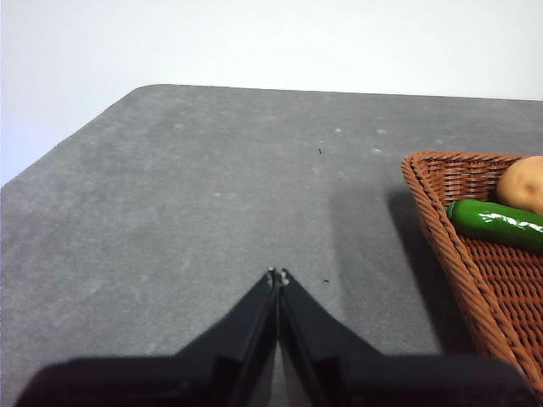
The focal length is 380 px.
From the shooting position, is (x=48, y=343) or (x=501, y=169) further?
(x=501, y=169)

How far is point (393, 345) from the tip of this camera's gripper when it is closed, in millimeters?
164

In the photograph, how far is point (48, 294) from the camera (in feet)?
0.929

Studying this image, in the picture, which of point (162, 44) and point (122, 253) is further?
point (162, 44)

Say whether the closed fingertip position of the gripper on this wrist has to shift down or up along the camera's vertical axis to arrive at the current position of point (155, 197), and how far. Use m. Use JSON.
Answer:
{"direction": "up", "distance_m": 0.037}

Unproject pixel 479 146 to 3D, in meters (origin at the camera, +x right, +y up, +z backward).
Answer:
(0.280, 0.080, -0.537)

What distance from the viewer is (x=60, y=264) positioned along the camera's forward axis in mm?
310

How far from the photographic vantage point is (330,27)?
67.9 cm

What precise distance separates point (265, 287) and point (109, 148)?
448mm

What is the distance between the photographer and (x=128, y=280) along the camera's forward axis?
29.8cm

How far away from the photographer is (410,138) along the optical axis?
0.555m

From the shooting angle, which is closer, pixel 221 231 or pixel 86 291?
pixel 86 291

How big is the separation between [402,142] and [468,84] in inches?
11.22

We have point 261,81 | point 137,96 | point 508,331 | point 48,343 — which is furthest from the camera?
point 261,81

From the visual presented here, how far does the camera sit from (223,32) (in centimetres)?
69.2

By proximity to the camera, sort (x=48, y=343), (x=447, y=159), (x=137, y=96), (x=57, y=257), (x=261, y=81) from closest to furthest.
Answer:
(x=48, y=343) < (x=57, y=257) < (x=447, y=159) < (x=137, y=96) < (x=261, y=81)

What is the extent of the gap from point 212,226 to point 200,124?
0.266m

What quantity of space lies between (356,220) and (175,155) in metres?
0.247

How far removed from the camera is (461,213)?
1.096 ft

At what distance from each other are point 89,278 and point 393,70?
625 millimetres

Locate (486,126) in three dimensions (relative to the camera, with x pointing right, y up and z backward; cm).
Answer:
(32.2, 12.0, -59.8)

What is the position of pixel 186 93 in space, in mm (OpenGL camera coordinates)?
(-168, 202, -707)

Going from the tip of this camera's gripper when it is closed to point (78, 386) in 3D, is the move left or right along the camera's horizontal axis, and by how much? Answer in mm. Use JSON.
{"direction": "left", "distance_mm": 28}

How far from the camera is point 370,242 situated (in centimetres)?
34.8

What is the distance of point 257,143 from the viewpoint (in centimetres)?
52.5

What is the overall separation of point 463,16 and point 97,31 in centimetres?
64.3

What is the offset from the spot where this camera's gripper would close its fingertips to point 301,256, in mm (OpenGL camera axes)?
(19, -15, -205)
